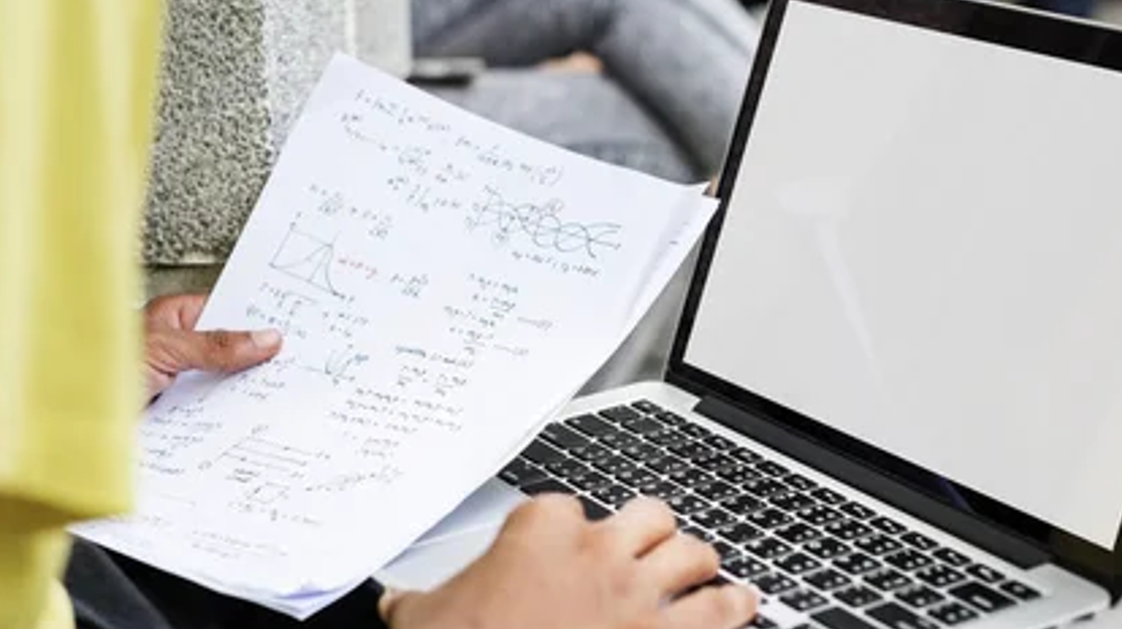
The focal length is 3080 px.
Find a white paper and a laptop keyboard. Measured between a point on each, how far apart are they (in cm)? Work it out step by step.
White paper: pixel (394, 340), depth ≈ 146.5 cm
Laptop keyboard: pixel (771, 532), depth ≈ 135.7 cm
Gap across the image ≈ 19.0 cm
Depth gap = 146.5 - 135.7 = 10.8 cm
Straight-line distance = sqrt(gap across the image^2 + depth gap^2) = sqrt(19.0^2 + 10.8^2) = 21.9 cm
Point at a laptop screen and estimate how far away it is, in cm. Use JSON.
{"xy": [963, 256], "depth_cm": 138.8}
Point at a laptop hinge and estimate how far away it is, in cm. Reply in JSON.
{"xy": [876, 483], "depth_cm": 139.6}
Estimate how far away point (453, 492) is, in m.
1.365
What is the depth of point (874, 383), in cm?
141.3
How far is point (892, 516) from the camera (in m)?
1.375
